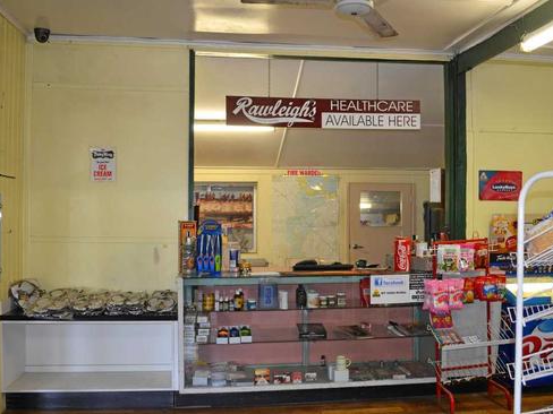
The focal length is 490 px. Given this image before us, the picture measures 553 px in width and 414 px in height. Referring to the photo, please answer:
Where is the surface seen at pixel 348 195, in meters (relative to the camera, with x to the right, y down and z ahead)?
(1.15, -0.19, 7.84)

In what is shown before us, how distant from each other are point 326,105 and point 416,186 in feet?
13.4

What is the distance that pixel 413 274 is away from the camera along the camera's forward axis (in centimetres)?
426

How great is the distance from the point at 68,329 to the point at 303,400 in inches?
87.0

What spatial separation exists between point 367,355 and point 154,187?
2502 millimetres

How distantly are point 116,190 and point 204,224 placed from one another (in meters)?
0.96

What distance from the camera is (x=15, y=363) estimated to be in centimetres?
430

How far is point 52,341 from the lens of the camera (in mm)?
4522

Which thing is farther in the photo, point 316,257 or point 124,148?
point 316,257

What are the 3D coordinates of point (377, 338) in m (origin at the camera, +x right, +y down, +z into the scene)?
(0.90, 1.17, 4.34)

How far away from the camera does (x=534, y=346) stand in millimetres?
4309

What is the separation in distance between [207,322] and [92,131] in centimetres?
206

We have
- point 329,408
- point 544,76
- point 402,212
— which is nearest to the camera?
point 329,408

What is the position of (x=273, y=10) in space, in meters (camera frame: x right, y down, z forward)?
(-0.02, -1.57, 3.93)

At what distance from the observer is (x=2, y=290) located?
13.5 ft

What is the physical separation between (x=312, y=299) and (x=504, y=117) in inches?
109

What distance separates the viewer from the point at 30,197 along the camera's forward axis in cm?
457

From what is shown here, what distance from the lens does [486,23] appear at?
4128mm

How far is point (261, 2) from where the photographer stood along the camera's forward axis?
9.67 ft

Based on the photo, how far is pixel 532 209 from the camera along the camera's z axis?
5.05 m

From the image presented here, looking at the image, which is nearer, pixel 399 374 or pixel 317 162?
pixel 399 374

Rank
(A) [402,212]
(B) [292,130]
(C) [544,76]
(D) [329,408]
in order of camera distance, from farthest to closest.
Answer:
1. (A) [402,212]
2. (B) [292,130]
3. (C) [544,76]
4. (D) [329,408]

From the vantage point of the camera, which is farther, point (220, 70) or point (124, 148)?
point (220, 70)
